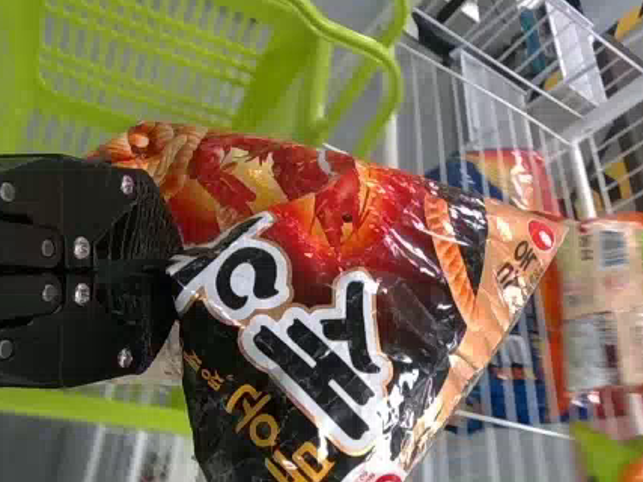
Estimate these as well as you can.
> Say the depth of pixel (612, 271). I need it in cm.
41.2
> From the camera, how far is pixel (70, 205), in cm?
13.1
> Pixel (595, 220) closer than pixel (103, 216)?
nope
